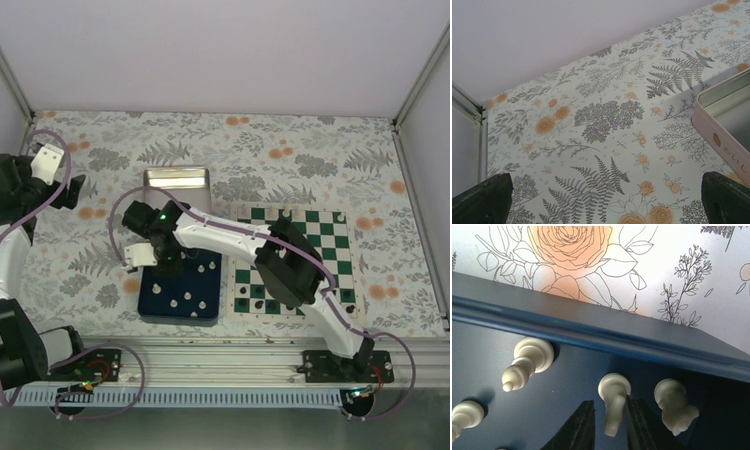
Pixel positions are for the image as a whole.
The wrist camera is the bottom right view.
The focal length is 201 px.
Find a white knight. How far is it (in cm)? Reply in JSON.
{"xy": [675, 405], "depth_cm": 9.7}
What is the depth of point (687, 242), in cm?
9.6
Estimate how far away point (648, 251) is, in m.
0.097
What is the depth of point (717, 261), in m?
0.099
